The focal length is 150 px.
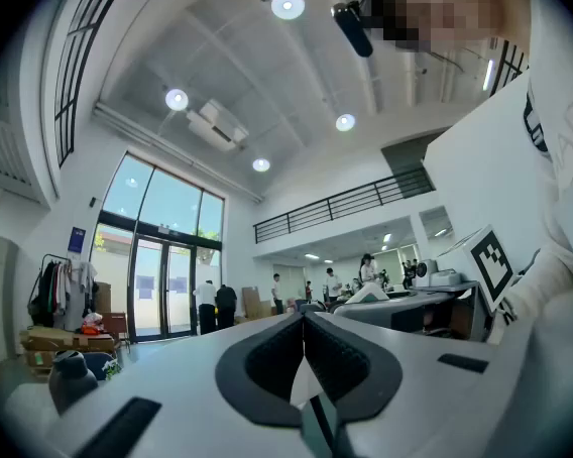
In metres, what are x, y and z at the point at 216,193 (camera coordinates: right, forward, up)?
(-2.425, 5.016, 1.245)

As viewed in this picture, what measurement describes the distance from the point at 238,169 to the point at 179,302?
4.903m

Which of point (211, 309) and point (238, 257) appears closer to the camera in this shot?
point (211, 309)

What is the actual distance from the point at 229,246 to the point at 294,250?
218.7 centimetres

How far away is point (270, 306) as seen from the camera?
492.1 cm

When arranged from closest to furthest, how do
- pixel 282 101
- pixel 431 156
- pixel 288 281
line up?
pixel 431 156 < pixel 282 101 < pixel 288 281

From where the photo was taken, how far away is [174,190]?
388.9cm

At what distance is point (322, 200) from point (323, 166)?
136.8 cm

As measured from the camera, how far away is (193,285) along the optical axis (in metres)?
3.605

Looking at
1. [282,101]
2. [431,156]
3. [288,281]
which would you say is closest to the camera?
[431,156]

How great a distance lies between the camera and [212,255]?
439.6 cm

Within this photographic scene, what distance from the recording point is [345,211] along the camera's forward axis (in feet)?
14.257

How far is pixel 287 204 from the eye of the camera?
548.9 cm

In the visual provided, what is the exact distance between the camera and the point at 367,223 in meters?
3.849

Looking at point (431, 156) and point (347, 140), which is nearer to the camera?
point (431, 156)

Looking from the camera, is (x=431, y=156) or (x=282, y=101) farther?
(x=282, y=101)

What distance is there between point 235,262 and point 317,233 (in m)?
2.736

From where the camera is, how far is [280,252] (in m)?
5.409

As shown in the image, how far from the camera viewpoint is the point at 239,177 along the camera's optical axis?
5.619m

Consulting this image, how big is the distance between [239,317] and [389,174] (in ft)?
19.679

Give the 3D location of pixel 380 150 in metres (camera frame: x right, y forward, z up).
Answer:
(3.078, 4.235, 2.642)

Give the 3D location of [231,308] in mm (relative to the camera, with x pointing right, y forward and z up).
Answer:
(-1381, 3415, -1943)

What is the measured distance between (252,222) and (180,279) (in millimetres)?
3304
